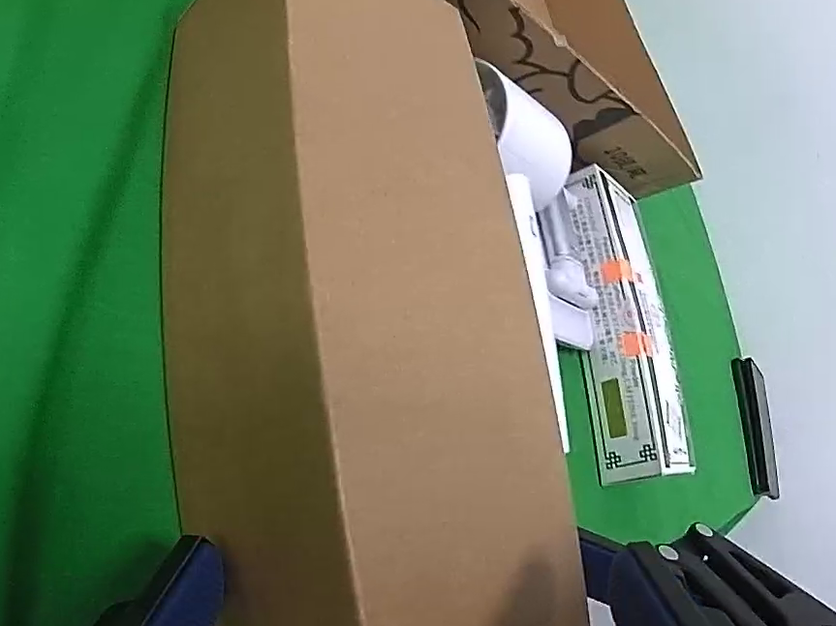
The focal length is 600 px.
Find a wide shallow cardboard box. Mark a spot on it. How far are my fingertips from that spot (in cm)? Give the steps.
Where the fingertips would meet: pixel (413, 544), depth ≈ 13.1 cm
Wide shallow cardboard box: pixel (370, 462), depth ≈ 10.5 cm
Ahead = object depth − fingertip depth = 10.5 − 13.1 = -2.6 cm
Right of the fingertips ≈ -0.8 cm
Down from the fingertips ≈ -2.2 cm
Straight-line distance = √(ahead² + right² + down²) = √((-2.6)² + (-0.8)² + (-2.2)²) = 3.5 cm
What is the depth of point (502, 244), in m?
0.16
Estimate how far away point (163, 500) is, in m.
0.14
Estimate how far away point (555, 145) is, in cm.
25.1
